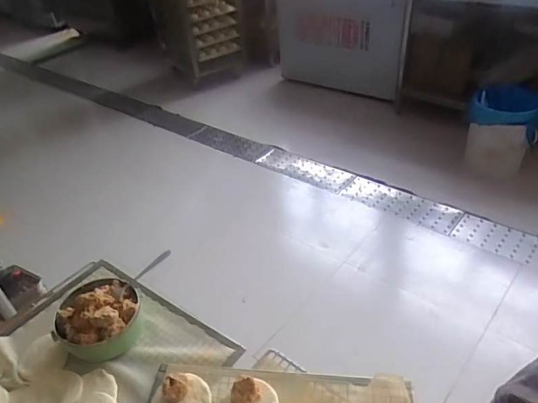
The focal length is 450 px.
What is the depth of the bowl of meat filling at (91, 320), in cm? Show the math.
Edge pixels: (53, 321), (140, 321)
Real size ≈ 15.1 cm
Size in pixels = 140 - 53 = 87 px
Distance from the camera = focal length × real size / size in pixels = 450 × 15.1 / 87 = 78.1 cm
